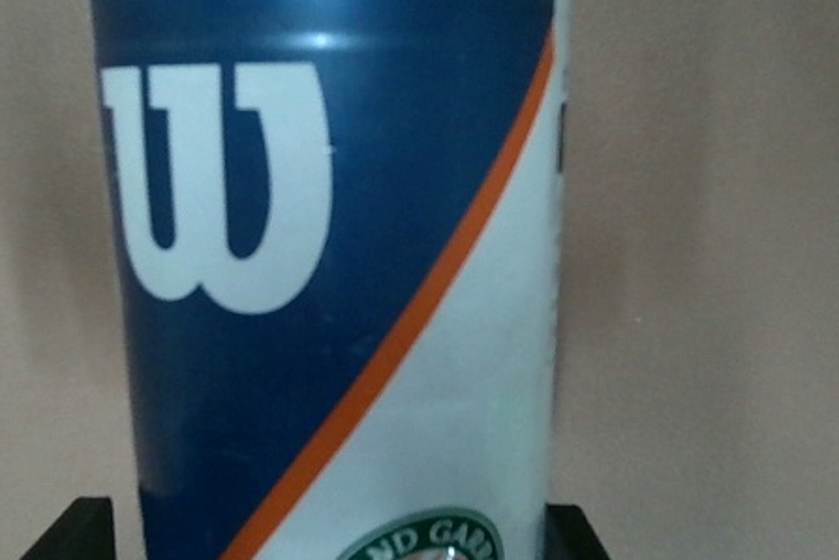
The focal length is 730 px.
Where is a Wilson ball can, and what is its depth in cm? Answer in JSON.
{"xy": [333, 279], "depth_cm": 8.8}
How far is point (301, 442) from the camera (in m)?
0.09
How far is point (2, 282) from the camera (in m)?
0.17
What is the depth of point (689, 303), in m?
0.17
